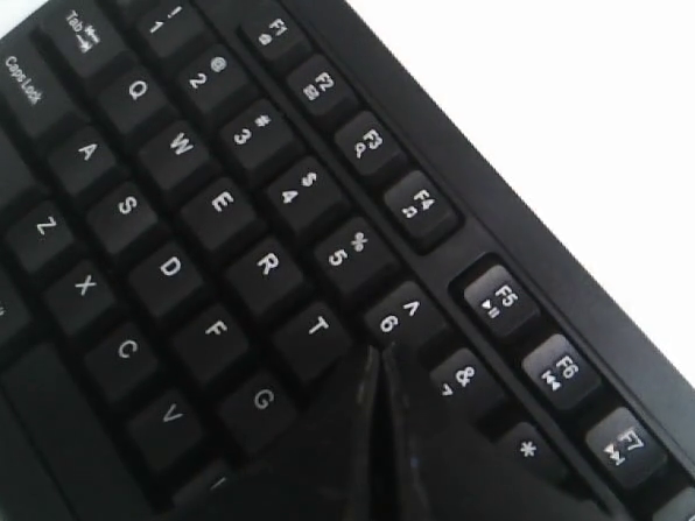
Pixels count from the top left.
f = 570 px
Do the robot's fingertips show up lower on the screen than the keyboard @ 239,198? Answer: yes
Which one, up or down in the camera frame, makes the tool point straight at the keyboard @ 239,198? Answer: up
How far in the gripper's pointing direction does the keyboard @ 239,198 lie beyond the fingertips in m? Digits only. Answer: 0.034
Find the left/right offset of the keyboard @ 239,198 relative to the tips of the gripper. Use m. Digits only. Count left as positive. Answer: +0.033
